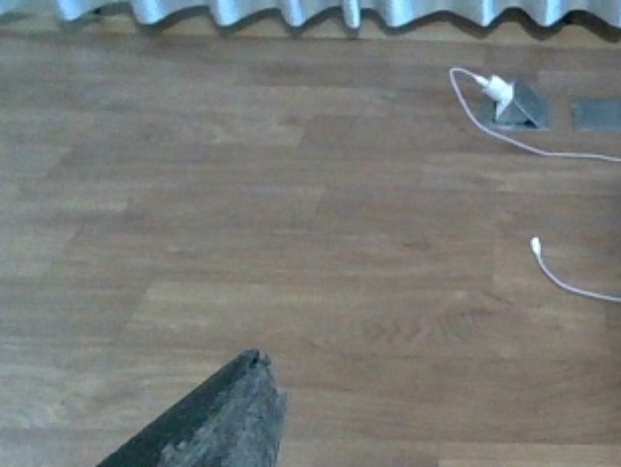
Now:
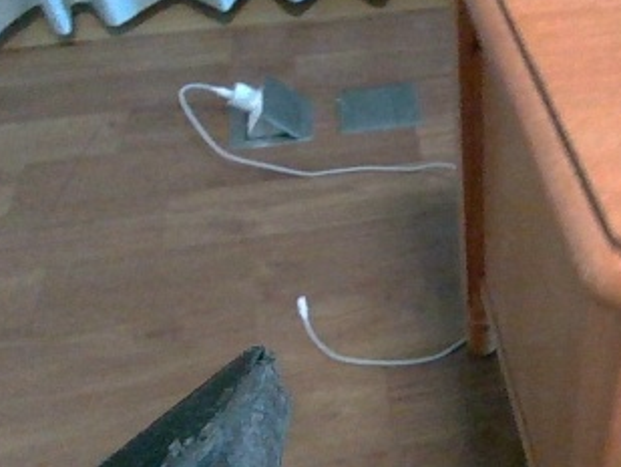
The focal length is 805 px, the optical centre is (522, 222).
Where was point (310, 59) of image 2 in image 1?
[551, 73]
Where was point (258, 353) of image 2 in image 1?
on the gripper
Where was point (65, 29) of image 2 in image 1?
[355, 24]
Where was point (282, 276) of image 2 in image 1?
[519, 222]
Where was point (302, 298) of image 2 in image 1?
[535, 240]
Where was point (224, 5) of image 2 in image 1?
[484, 20]
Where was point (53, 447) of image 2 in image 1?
[324, 308]
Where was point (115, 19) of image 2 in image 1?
[395, 21]
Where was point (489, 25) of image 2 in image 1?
out of view
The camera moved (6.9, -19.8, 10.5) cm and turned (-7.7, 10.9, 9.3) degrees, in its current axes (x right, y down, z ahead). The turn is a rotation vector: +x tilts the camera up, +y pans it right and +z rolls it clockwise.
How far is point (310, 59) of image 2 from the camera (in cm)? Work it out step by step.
In image 1: (551, 73)
Lens distortion: small
Without the rotation = (551, 73) rotated by (7.7, -10.9, -9.3) degrees = (361, -35)
Disparity in y = -35 − 59 = -94 px
Pixels from centre = -35 − 222 = -257 px
Depth = (focal length × move down − pixels from centre × move ahead) / disparity = (805 × (-19.8) − (-257) × 10.5) / (-94) = (-15939 − (-2698.5)) / (-94) = -13240.5 / (-94) = 140.9 cm
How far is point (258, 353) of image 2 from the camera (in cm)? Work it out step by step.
In image 1: it moves with the camera, so can't triangulate
Depth ≈ 9.8 cm
